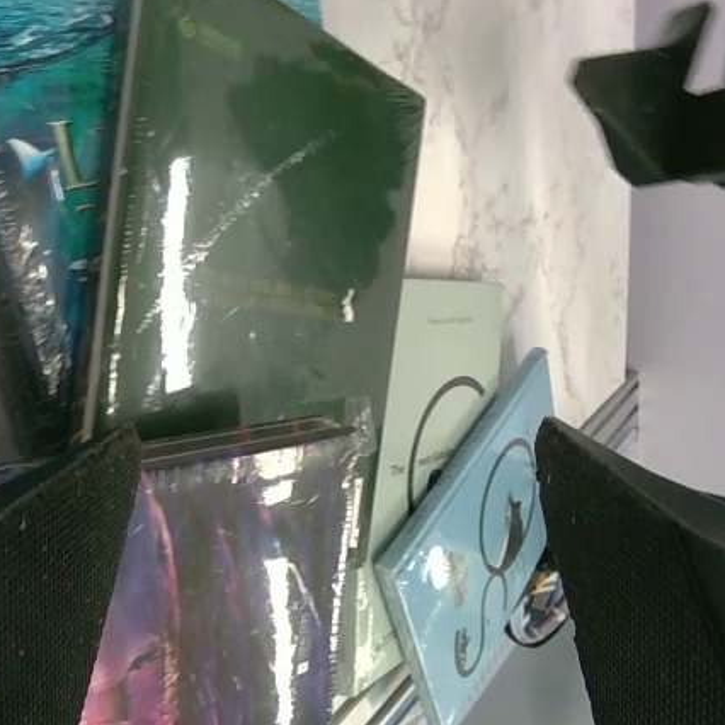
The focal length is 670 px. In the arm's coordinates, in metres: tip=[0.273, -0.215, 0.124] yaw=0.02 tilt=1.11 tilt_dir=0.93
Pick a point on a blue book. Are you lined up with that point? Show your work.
Blue book: at (455, 572)
Where the gripper would land if lowered straight down: (135, 399)
Error right in the image ≈ 0.221 m
Error up in the image ≈ -0.134 m
Image right, in the arm's axes = (cos(yaw), sin(yaw)) = (cos(0.02), sin(0.02)) = (1.000, 0.020)
Image up, in the arm's axes = (-sin(yaw), cos(yaw)) = (-0.020, 1.000)
Move = error right × image right + error up × image up = 0.221 × (1.000, 0.020) + (-0.134) × (-0.020, 1.000) = (0.224, -0.130) m
Target = tip + move = (0.273, -0.215) + (0.224, -0.130) = (0.497, -0.345) m
Distance to move = √(0.224² + (-0.130)²) = 0.259 m
Lined up (within 0.02 m)? 0.259 ≥ 0.02, so no
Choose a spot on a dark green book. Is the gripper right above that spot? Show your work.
Dark green book: at (269, 143)
Where the gripper would land if lowered straight down: (135, 399)
Error right in the image ≈ 0.052 m
Error up in the image ≈ 0.081 m
Image right, in the arm's axes = (cos(yaw), sin(yaw)) = (cos(0.02), sin(0.02)) = (1.000, 0.020)
Image up, in the arm's axes = (-sin(yaw), cos(yaw)) = (-0.020, 1.000)
Move = error right × image right + error up × image up = 0.052 × (1.000, 0.020) + 0.081 × (-0.020, 1.000) = (0.050, 0.082) m
Target = tip + move = (0.273, -0.215) + (0.050, 0.082) = (0.323, -0.133) m
Distance to move = √(0.050² + 0.082²) = 0.096 m
Lined up (within 0.02 m)? 0.096 ≥ 0.02, so no
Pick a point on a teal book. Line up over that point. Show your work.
Teal book: at (446, 356)
Where the gripper would land if lowered straight down: (135, 399)
Error right in the image ≈ 0.221 m
Error up in the image ≈ -0.006 m (measured parallel to the ground, though from here the point appears above the landing spot)
Image right, in the arm's axes = (cos(yaw), sin(yaw)) = (cos(0.02), sin(0.02)) = (1.000, 0.020)
Image up, in the arm's axes = (-sin(yaw), cos(yaw)) = (-0.020, 1.000)
Move = error right × image right + error up × image up = 0.221 × (1.000, 0.020) + (-0.006) × (-0.020, 1.000) = (0.221, -0.002) m
Target = tip + move = (0.273, -0.215) + (0.221, -0.002) = (0.494, -0.217) m
Distance to move = √(0.221² + (-0.002)²) = 0.221 m
Lined up before the move (within 0.02 m)? 0.221 ≥ 0.02, so no
